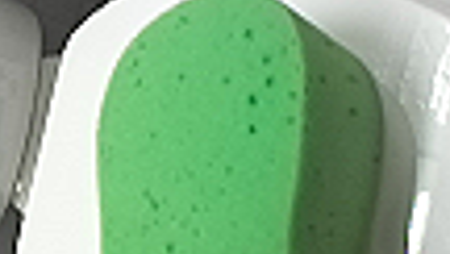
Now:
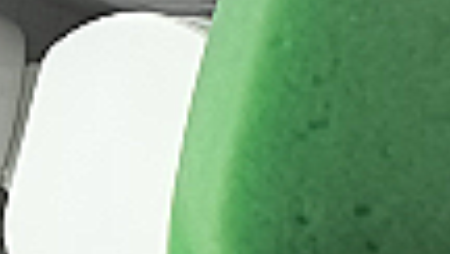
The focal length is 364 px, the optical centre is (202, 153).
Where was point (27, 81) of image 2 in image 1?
[45, 74]
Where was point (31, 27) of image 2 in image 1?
[48, 15]
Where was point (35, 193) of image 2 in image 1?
[58, 221]
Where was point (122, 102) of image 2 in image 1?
hidden
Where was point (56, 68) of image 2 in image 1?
[85, 55]
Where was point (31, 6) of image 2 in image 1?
out of view
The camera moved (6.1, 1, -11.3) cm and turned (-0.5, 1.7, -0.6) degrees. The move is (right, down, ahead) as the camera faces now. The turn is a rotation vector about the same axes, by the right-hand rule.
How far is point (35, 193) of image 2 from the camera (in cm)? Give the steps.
Same point in image 1: (58, 221)
Lens distortion: small
With the camera's turn undone = (58, 221) rotated by (0.5, -1.7, 0.6) degrees = (45, 217)
Shift in y = 217 - 193 = 24 px
Pixels from centre = 217 - 153 = 64 px
Depth = (focal length × move down - pixels from centre × move ahead) / shift = (364 × 1 - 64 × (-11.3)) / 24 = (364 - (-723.2)) / 24 = 1087.2 / 24 = 45.3 cm
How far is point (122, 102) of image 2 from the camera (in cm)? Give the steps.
Same point in image 1: hidden, so can't triangulate
Depth ≈ 35.7 cm
